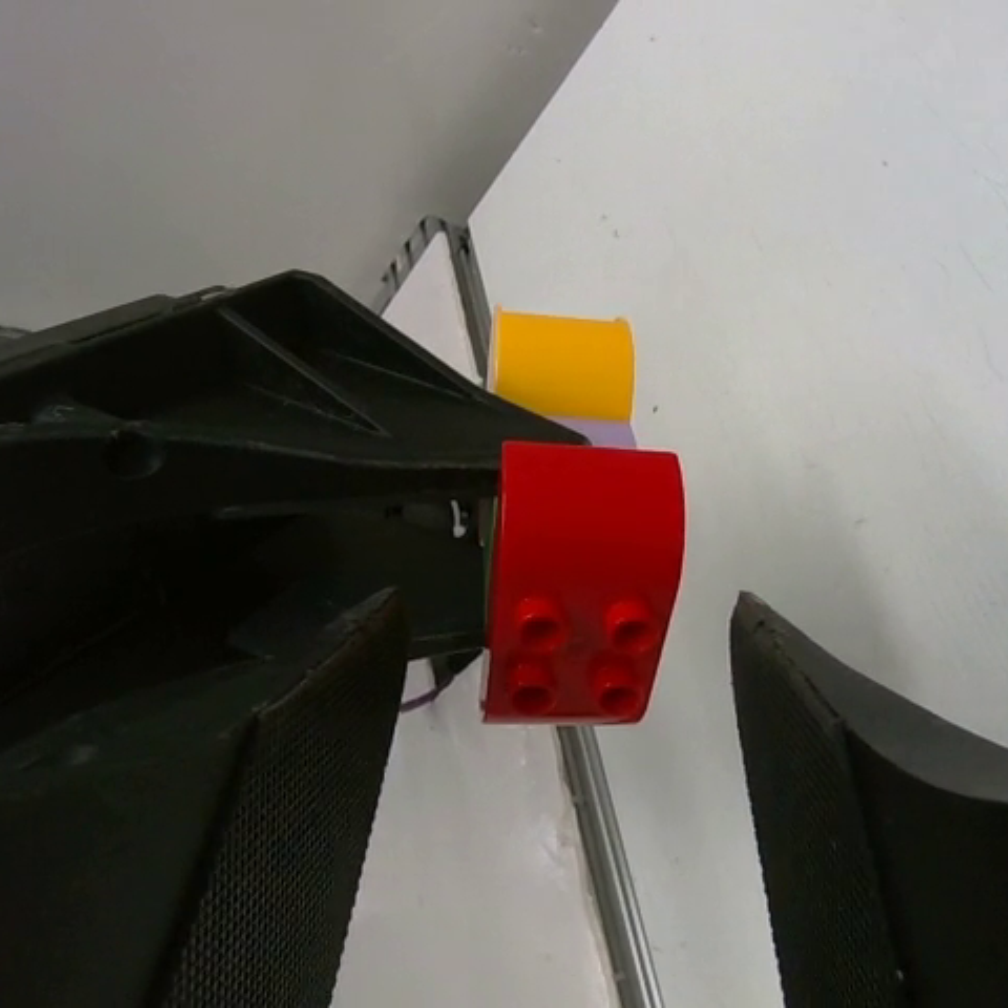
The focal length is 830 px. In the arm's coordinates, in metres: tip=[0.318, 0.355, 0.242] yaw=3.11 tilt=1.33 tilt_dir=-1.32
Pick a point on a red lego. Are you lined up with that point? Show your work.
Red lego: at (591, 526)
Going straight down, the gripper lands at: (568, 607)
Gap right in the image ~ 0.015 m
Gap up in the image ~ 0.011 m
Image right, in the arm's axes = (cos(yaw), sin(yaw)) = (cos(3.11), sin(3.11)) = (-1.000, 0.032)
Image up, in the arm's axes = (-sin(yaw), cos(yaw)) = (-0.032, -1.000)
Move = gap right * image right + gap up * image up = 0.015 * (-1.000, 0.032) + 0.011 * (-0.032, -1.000) = (-0.015, -0.011) m
Target = tip + move = (0.318, 0.355) + (-0.015, -0.011) = (0.303, 0.344) m
Length of the move = sqrt((-0.015)**2 + (-0.011)**2) = 0.019 m
Lined up (within 0.02 m)? 0.019 < 0.02, so yes
